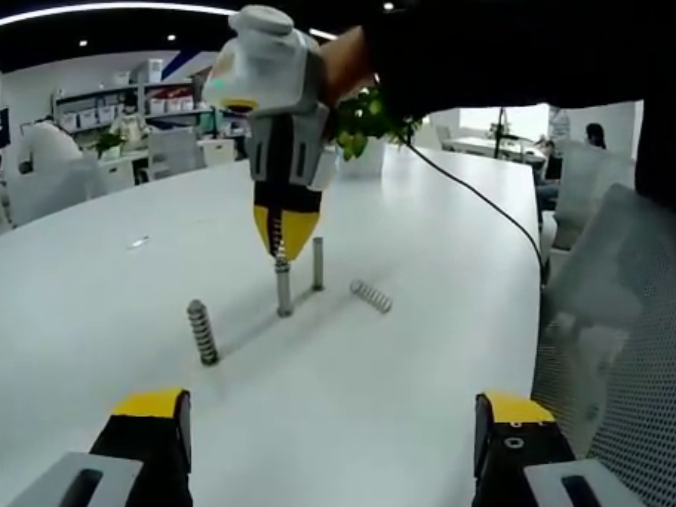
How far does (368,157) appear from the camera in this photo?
90.2 cm

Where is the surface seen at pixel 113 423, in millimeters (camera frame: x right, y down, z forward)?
(-72, 54, 70)

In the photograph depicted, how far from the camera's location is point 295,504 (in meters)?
0.13

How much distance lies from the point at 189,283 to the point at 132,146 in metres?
3.42

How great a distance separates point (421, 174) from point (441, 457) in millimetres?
996

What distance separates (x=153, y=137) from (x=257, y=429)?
2.78 m

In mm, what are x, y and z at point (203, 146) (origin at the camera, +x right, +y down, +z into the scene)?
(-1396, -1115, 2920)

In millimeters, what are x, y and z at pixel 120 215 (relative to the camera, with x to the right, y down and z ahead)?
(-529, -91, 629)

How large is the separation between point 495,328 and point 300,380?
0.646 ft

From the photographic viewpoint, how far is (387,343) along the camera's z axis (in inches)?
10.58

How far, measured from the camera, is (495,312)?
30.7cm

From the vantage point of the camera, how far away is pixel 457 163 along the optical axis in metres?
1.33

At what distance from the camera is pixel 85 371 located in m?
0.20

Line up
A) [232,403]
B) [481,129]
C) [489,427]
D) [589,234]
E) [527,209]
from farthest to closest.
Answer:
[481,129], [527,209], [589,234], [232,403], [489,427]

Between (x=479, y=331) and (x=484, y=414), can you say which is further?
(x=479, y=331)

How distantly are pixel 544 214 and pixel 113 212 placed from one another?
4.655ft

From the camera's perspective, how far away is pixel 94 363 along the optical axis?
8.36 inches

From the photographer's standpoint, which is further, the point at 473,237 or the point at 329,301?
the point at 473,237

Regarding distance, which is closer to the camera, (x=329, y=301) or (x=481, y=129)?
(x=329, y=301)

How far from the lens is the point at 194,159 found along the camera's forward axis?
2.39m

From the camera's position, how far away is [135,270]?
1.254 ft

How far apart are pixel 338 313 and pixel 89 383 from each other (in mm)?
252

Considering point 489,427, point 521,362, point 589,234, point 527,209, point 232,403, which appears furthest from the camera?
point 527,209
